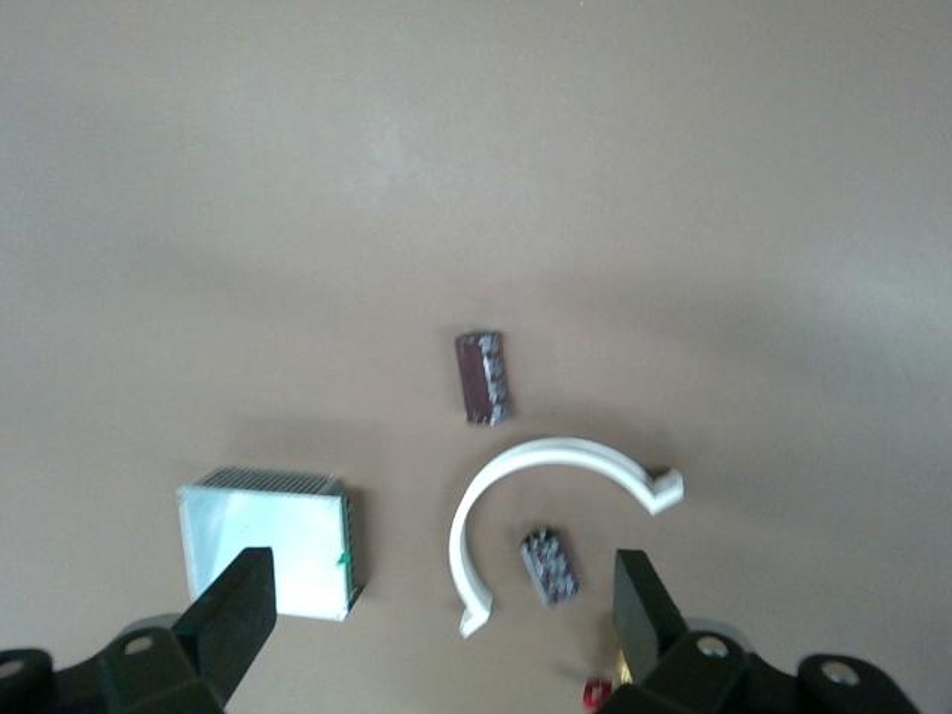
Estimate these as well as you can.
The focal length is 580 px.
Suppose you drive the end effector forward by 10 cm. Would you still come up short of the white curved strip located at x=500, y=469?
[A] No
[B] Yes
[B] Yes
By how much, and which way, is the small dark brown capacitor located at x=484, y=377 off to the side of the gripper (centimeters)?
Right 1.2 cm.
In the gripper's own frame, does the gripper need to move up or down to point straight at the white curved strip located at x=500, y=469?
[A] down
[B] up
[A] down
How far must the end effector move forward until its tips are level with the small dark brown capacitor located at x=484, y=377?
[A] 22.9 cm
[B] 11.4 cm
[A] 22.9 cm
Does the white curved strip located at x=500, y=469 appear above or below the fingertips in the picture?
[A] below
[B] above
[B] above
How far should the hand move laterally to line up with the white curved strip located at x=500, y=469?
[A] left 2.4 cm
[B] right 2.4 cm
[B] right 2.4 cm
